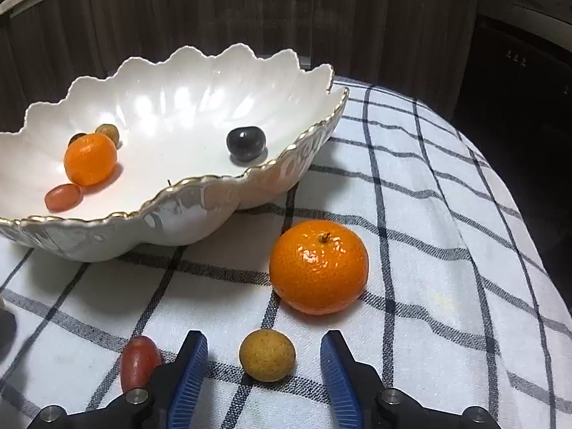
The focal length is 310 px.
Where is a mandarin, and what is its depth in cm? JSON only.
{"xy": [318, 259], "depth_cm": 12.5}
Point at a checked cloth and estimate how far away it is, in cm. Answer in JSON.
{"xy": [461, 320], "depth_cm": 13.1}
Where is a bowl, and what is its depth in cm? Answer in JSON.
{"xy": [257, 89], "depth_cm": 26.1}
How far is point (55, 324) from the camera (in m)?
0.140
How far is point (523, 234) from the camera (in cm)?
16.9
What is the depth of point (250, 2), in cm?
53.9
